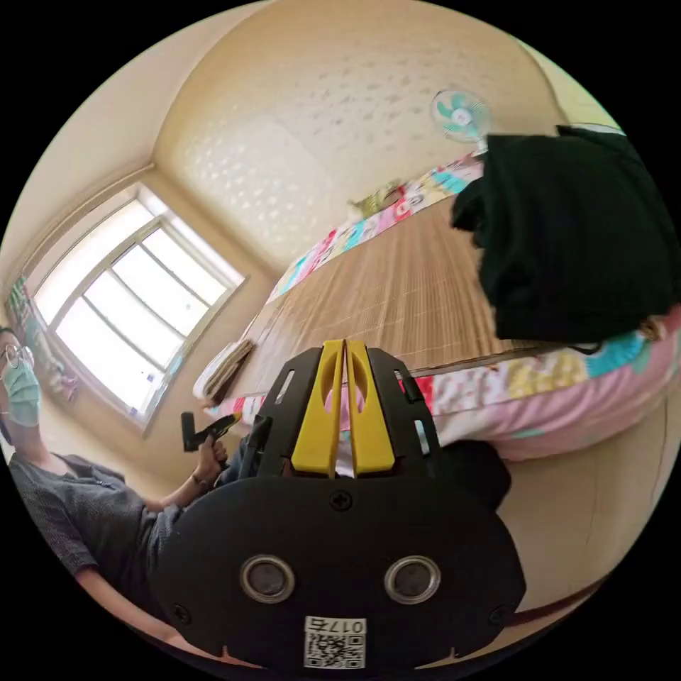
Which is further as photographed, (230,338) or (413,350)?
(230,338)

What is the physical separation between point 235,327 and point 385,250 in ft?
6.857

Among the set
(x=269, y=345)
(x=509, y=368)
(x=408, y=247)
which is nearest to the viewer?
(x=509, y=368)

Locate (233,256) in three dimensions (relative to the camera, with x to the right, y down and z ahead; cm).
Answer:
(-148.8, -129.0, 238.0)

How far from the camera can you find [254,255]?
8.415ft

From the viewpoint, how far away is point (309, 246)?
2.260 meters

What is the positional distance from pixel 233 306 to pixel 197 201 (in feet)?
5.720

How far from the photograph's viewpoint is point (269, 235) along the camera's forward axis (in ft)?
7.408

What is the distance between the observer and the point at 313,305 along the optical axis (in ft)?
3.196

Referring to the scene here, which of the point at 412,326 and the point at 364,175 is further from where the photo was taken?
the point at 364,175

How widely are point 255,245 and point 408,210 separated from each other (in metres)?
2.245

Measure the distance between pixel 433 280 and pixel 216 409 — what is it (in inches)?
51.81

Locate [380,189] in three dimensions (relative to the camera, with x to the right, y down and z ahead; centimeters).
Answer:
(36.1, -137.0, 136.4)

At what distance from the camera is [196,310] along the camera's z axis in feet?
7.101

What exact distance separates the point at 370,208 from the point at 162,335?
262.4cm

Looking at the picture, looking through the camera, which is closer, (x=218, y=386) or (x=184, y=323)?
(x=218, y=386)

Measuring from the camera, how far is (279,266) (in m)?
2.643

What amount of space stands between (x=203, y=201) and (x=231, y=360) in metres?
2.556

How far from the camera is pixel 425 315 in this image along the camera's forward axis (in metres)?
0.446

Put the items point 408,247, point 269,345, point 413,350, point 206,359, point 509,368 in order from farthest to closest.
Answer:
point 206,359 > point 269,345 > point 408,247 > point 413,350 > point 509,368

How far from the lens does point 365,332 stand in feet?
1.829

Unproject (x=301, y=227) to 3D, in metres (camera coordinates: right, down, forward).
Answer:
(-0.443, -1.432, 2.068)

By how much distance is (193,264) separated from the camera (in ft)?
7.166
